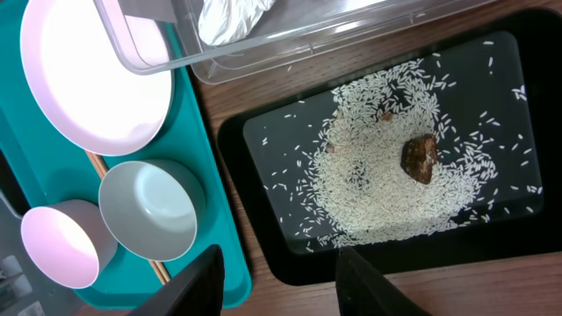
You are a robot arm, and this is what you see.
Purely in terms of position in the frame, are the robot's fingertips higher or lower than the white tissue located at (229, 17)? lower
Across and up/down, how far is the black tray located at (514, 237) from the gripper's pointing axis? 8.1 in right, 3.8 in down
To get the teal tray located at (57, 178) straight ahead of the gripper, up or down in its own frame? down
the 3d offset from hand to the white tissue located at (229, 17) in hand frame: 1.6 in left, 3.1 in up, 7.2 in forward
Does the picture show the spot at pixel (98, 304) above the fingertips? no
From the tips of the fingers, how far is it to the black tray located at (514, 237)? 10.3 in
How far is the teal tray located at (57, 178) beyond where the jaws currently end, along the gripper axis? 10.4 in
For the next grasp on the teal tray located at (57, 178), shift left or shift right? left
